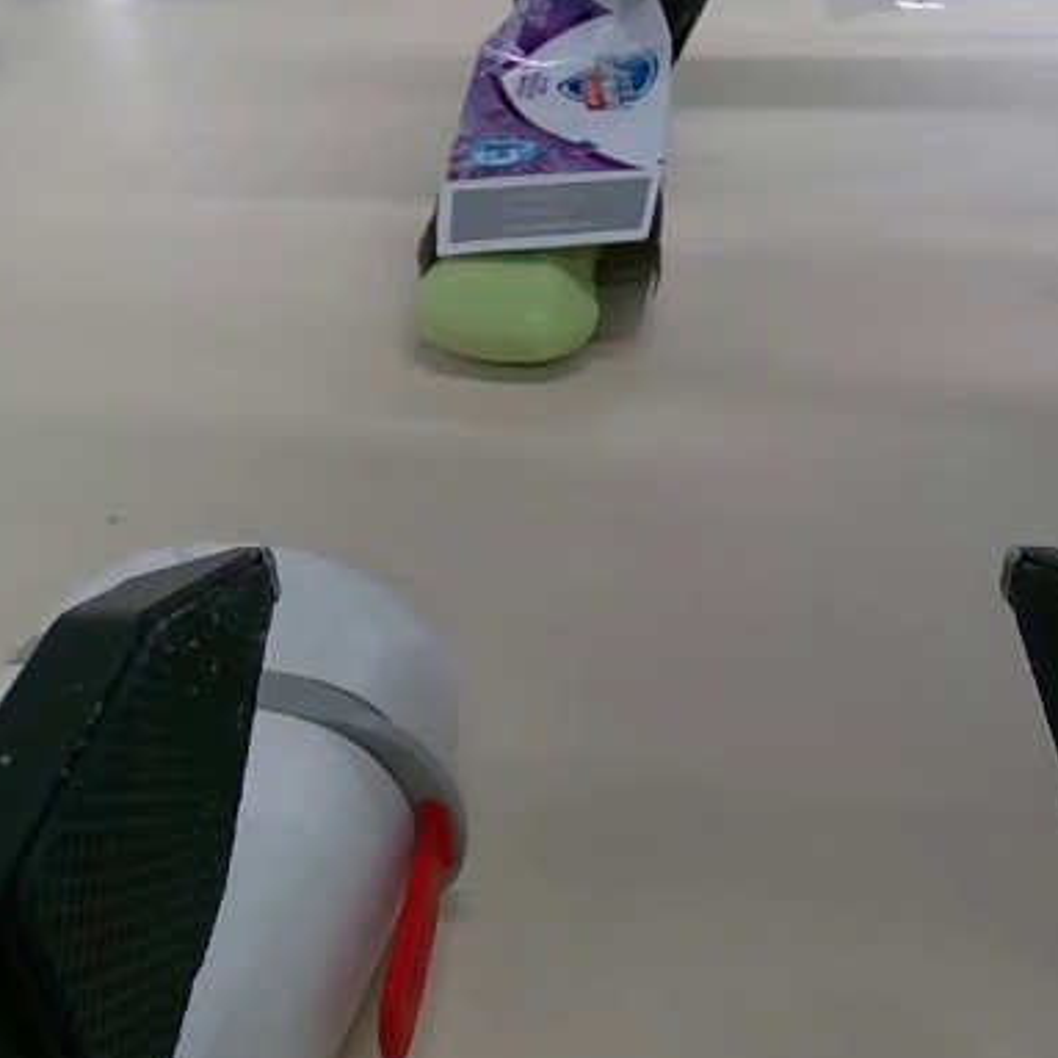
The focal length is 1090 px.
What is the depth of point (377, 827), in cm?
13.9
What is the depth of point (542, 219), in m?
0.287
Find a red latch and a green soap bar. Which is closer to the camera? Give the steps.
Red latch: at (432, 835), depth ≈ 14.8 cm
Green soap bar: at (487, 305), depth ≈ 28.1 cm
Compare the depths: 14.8 < 28.1
Closer: red latch
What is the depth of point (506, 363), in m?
0.288
